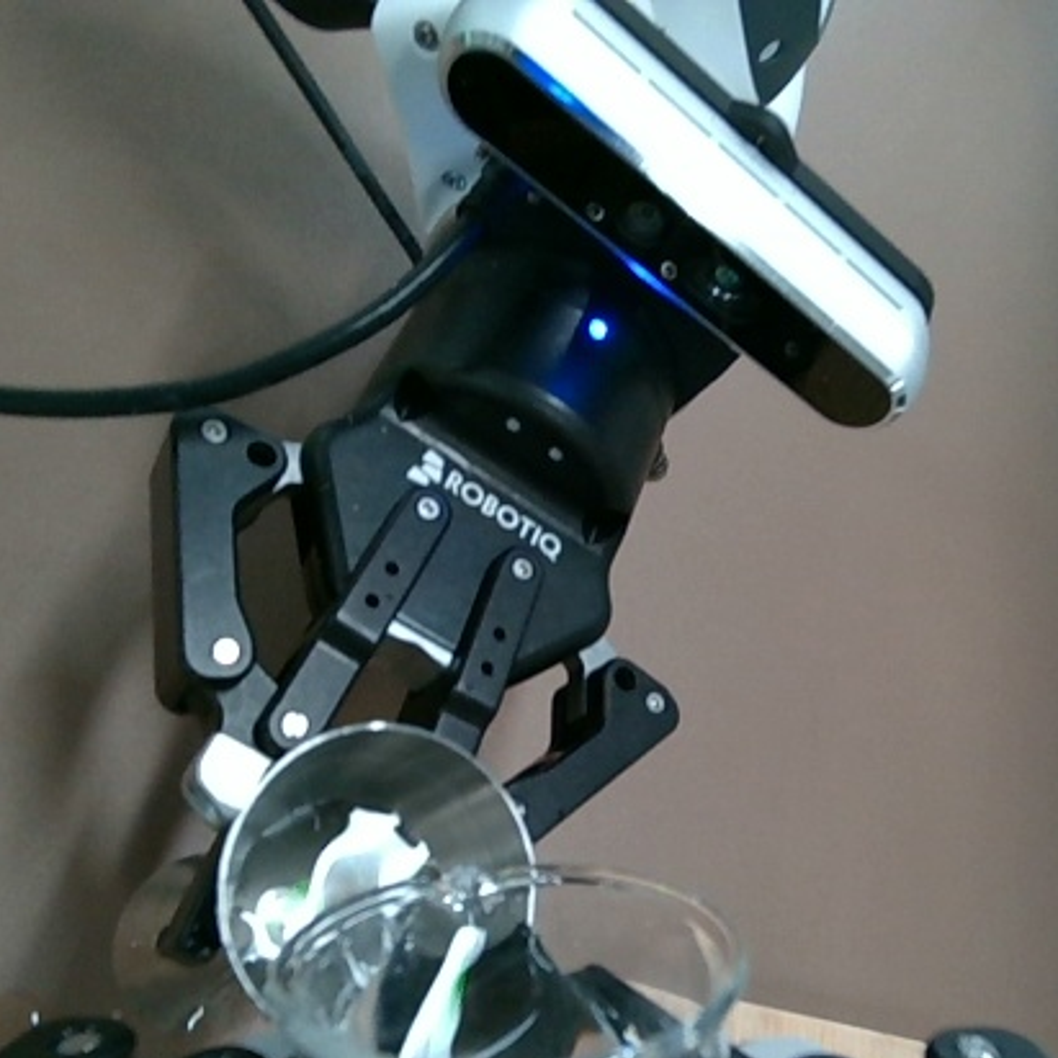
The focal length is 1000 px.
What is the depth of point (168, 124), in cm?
35.3
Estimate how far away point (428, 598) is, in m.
0.211
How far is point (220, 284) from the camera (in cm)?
33.8
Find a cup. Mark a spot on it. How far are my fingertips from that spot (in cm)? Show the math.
Where the fingertips would meet: pixel (556, 984), depth ≈ 16.4 cm
Cup: pixel (508, 1041), depth ≈ 12.8 cm
Forward = object depth − fingertip depth = 12.8 − 16.4 = -3.6 cm
Right of the fingertips ≈ -0.4 cm
Down from the fingertips ≈ -0.6 cm
Distance = √(forward² + right² + down²) = √((-3.6)² + (-0.4)² + (-0.6)²) = 3.7 cm
